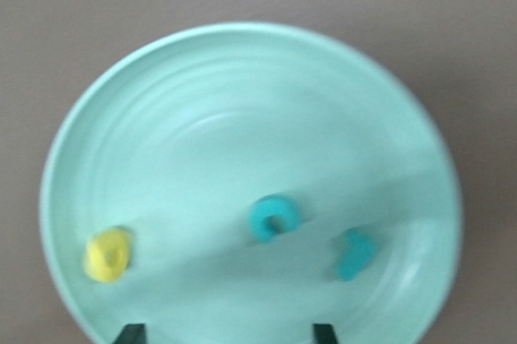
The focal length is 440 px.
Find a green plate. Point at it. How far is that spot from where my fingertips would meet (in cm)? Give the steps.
Where the fingertips would meet: pixel (228, 343), depth ~ 16.4 cm
Green plate: pixel (252, 83), depth ~ 20.1 cm
Forward = object depth - fingertip depth = 20.1 - 16.4 = 3.7 cm
Right of the fingertips ~ 0.9 cm
Down from the fingertips ~ -10.6 cm
Total distance = sqrt(forward**2 + right**2 + down**2) = sqrt(3.7**2 + 0.9**2 + (-10.6)**2) = 11.3 cm
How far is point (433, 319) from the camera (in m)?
0.239
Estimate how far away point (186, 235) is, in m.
0.226
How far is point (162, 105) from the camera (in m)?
0.207
